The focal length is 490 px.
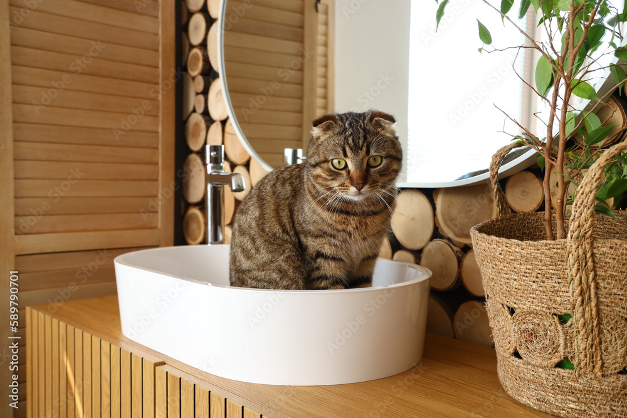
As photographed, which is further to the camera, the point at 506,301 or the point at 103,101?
the point at 103,101

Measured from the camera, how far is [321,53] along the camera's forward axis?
138 cm

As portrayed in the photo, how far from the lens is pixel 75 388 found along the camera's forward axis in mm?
1179

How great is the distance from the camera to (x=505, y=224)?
0.86 metres

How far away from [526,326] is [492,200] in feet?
1.27

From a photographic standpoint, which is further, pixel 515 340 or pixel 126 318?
pixel 126 318

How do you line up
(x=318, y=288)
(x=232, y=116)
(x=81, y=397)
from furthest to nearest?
(x=232, y=116) > (x=81, y=397) > (x=318, y=288)

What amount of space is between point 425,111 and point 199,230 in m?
1.02

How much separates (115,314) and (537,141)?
1.12m

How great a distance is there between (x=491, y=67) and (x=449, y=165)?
0.72ft

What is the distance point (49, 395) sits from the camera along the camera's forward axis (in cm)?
128

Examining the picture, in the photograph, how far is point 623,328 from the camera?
2.07ft

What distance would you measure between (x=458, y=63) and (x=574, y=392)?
680mm

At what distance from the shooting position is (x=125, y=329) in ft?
3.63

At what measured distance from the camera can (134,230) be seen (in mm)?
1728

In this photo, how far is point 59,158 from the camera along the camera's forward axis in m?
1.56

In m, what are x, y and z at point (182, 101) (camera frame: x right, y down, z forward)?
(-0.50, -0.41, 1.86)

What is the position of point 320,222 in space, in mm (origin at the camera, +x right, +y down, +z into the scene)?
(15, 27, 996)

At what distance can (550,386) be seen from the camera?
27.6 inches

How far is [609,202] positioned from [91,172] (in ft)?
4.84

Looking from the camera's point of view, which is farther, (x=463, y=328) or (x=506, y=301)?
(x=463, y=328)

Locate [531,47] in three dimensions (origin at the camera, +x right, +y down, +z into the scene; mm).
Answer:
(374, -277, 836)

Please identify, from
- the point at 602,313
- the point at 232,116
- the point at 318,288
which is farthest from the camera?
the point at 232,116
